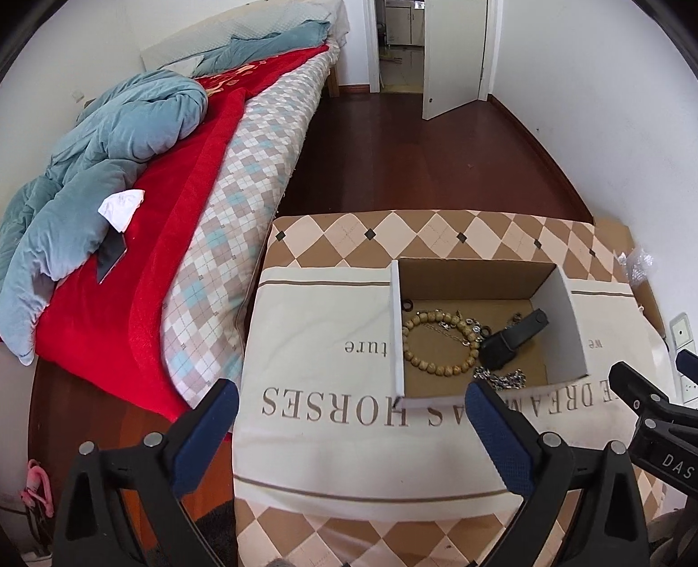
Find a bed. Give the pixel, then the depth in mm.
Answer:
[177, 184], 393 mm

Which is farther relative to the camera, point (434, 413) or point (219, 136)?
point (219, 136)

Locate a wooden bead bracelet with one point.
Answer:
(438, 341)

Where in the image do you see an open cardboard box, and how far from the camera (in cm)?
(558, 310), 22.3 cm

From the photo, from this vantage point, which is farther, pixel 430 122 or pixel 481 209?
pixel 430 122

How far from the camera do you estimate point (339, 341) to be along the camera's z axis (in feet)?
0.916

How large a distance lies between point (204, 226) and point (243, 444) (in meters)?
0.298

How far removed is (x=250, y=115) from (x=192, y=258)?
454 mm

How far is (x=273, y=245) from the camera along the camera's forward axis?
0.360 meters

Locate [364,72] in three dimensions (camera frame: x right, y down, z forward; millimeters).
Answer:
(113, -1592, 1631)

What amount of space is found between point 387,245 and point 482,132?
5.039ft

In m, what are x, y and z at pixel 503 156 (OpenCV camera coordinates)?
(0.829, -0.701, 1.210)

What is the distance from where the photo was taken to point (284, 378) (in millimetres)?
262

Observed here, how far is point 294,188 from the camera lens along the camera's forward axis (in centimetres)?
113.4

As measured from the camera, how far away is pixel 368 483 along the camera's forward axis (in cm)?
20.0

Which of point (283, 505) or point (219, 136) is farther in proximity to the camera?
point (219, 136)

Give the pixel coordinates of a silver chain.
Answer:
(505, 379)

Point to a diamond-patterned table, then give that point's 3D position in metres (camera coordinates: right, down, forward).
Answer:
[348,228], at (-0.001, -0.072, 0.360)

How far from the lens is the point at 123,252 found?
0.310 m

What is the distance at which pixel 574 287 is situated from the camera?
28.4 centimetres

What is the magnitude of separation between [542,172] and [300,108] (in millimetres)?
1278

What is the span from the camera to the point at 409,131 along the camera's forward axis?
4.461ft
